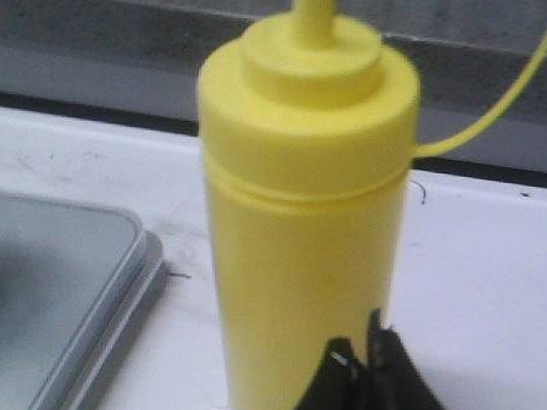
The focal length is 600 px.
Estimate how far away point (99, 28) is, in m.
0.389
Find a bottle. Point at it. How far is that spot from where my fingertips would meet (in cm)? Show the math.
Where the fingertips would meet: at (369, 382), depth: about 11.7 cm
Bottle: at (310, 104), depth: about 14.8 cm
Forward = object depth - fingertip depth = 14.8 - 11.7 = 3.1 cm
Right of the fingertips: about -1.4 cm
Down from the fingertips: about -6.0 cm
Total distance = sqrt(forward^2 + right^2 + down^2) = sqrt(3.1^2 + (-1.4)^2 + (-6.0)^2) = 6.9 cm
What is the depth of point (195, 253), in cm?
34.2
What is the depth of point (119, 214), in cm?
30.8
